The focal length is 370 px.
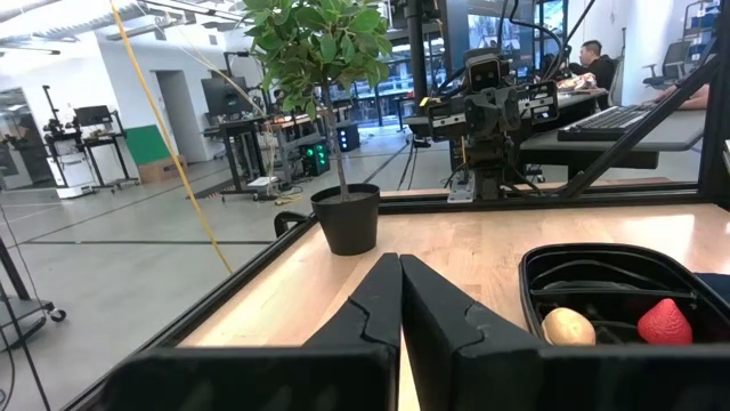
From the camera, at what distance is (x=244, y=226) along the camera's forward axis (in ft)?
12.074

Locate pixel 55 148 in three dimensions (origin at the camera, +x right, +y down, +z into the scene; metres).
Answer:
(-4.787, -0.912, 5.586)

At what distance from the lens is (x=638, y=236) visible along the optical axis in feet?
1.784

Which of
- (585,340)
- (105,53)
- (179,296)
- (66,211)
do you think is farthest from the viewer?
(105,53)

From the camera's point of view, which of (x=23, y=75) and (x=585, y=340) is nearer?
(x=585, y=340)

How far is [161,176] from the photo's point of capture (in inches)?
249.39

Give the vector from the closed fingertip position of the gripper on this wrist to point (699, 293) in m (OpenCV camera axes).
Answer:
(0.290, 0.058, 0.221)

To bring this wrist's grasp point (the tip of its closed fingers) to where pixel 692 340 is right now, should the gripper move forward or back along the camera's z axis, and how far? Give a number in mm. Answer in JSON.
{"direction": "forward", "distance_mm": 212}

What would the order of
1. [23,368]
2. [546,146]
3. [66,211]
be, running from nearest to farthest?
[546,146] < [23,368] < [66,211]

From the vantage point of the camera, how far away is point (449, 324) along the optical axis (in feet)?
0.215

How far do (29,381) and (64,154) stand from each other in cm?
528.3

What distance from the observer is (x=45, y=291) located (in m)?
2.778

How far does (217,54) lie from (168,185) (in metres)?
2.302

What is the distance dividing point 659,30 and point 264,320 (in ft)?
18.317

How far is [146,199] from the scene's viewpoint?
5421 millimetres

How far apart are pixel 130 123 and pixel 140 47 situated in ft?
4.124

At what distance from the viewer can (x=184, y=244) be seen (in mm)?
3382

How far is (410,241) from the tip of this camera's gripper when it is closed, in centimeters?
54.2

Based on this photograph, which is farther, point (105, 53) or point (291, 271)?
point (105, 53)

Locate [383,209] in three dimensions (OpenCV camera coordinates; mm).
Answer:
(34, 2, 801)

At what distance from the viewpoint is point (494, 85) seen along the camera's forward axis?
0.559 metres

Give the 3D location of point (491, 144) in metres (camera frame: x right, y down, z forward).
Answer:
(0.230, -0.120, 0.690)

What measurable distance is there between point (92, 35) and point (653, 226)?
24.796 feet

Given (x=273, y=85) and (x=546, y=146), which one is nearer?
(x=273, y=85)

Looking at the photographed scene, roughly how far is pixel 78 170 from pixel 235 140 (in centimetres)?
285.1

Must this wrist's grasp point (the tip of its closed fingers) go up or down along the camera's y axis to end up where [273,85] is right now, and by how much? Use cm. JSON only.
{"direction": "up", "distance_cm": 22.6}

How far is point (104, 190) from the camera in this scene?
6139 millimetres
